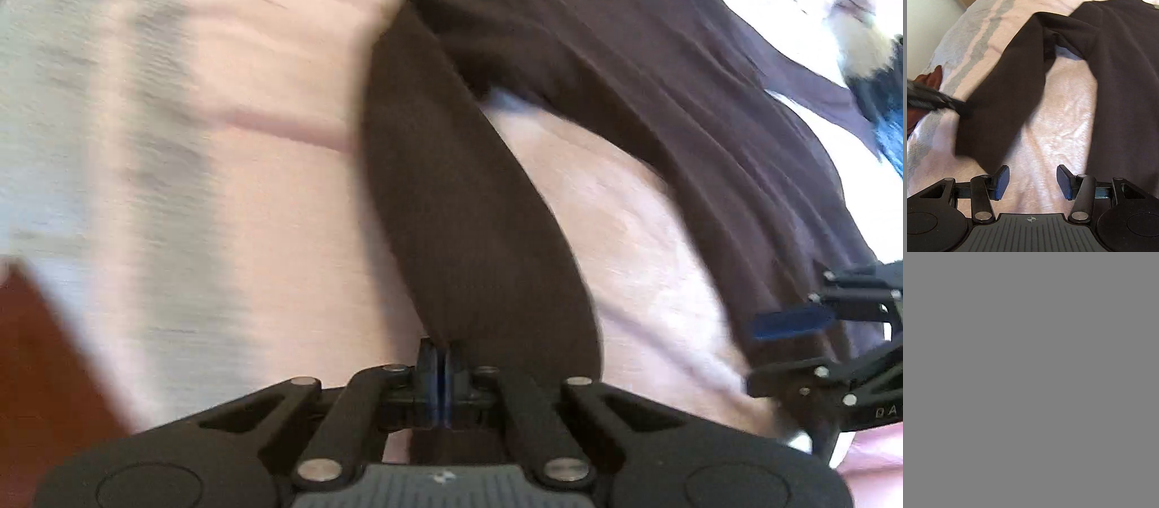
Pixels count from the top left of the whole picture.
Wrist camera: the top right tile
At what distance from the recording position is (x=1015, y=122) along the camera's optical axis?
0.279 metres

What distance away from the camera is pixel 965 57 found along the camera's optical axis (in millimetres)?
472

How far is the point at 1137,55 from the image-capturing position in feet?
0.827

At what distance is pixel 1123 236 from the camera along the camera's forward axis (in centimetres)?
4.1

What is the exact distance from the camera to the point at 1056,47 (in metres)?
0.327

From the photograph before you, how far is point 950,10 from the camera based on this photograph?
113.9 cm

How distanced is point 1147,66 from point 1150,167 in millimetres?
187

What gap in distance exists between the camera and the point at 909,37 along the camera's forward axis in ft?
2.985

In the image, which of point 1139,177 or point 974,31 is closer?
point 1139,177

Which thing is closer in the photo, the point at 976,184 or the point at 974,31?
the point at 976,184

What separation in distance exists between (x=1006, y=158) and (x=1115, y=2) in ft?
1.648

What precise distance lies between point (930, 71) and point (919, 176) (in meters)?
0.409

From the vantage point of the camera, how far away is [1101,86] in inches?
9.95

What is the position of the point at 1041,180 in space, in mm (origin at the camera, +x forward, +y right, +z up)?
(224, 11, -78)

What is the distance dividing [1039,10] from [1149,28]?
0.336 meters

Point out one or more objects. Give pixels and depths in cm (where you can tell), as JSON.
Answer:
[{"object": "bed", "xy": [1054, 131], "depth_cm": 25.3}, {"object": "sleeve", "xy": [1005, 91]}, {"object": "dark brown long-sleeved sweater", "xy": [1142, 82], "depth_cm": 23.0}]

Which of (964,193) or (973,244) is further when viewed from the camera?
(964,193)

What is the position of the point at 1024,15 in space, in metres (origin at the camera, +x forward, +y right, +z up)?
(0.449, -0.029, 0.358)
